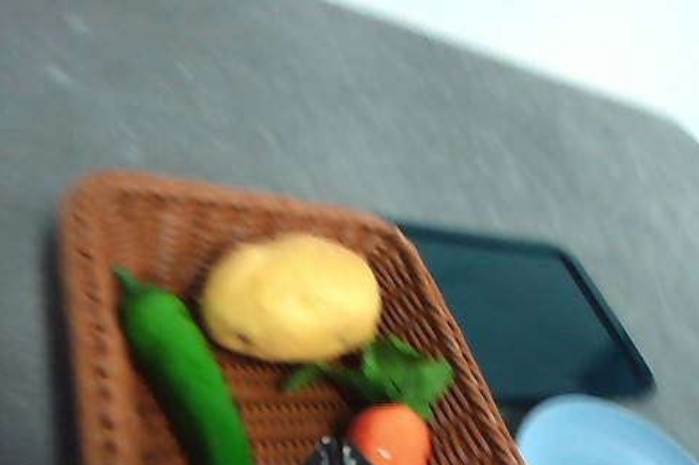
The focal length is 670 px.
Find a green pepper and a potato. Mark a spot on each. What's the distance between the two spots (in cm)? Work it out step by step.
Green pepper: at (168, 342), depth ≈ 29.2 cm
Potato: at (294, 298), depth ≈ 30.8 cm
Difference in the image plane ≈ 5.8 cm
Depth difference = 30.8 - 29.2 = 1.6 cm
Total distance = sqrt(difference in the image plane^2 + depth difference^2) = sqrt(5.8^2 + 1.6^2) = 6.0 cm
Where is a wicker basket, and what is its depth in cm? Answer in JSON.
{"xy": [160, 226], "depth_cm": 33.1}
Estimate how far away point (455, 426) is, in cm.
33.7
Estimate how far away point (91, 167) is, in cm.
39.8
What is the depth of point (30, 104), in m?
0.407
